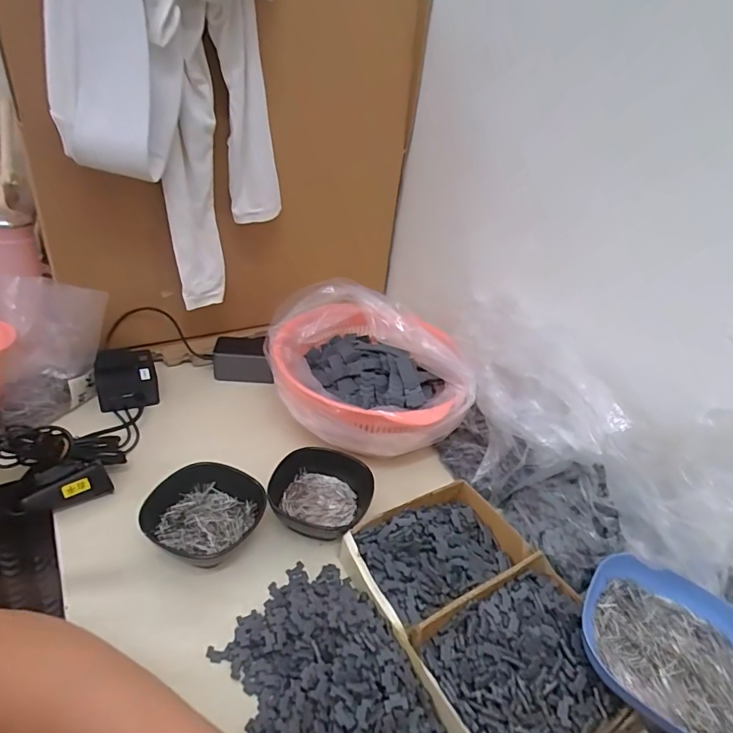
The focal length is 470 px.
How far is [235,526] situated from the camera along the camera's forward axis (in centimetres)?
46.3

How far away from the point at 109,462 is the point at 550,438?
48.1cm

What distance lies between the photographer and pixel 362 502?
20.26 inches

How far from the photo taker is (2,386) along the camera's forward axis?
562 millimetres

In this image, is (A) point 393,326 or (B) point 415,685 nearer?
(B) point 415,685

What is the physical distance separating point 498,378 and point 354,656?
0.306 meters

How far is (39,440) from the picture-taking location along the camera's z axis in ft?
1.495

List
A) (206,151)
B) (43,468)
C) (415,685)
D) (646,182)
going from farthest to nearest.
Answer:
(646,182) → (206,151) → (43,468) → (415,685)

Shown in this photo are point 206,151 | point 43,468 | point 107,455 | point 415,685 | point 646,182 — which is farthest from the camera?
point 646,182

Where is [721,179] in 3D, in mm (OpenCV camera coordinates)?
(514, -272, 675)

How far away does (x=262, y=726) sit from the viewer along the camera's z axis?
0.348 m

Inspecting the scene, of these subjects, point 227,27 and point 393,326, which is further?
point 393,326

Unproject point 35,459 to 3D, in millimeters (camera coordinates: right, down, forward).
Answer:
(-327, 93, 461)

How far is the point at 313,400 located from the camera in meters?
0.521

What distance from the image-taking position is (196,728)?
297 mm

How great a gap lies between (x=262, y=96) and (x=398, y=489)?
0.513 m

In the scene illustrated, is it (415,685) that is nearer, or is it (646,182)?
(415,685)

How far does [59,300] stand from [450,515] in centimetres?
52.7

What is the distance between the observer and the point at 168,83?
515mm

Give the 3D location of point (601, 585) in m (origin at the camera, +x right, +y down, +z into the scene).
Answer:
(0.214, 0.199, 0.423)

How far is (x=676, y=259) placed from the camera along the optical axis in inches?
29.20

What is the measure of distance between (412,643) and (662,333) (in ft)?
2.142
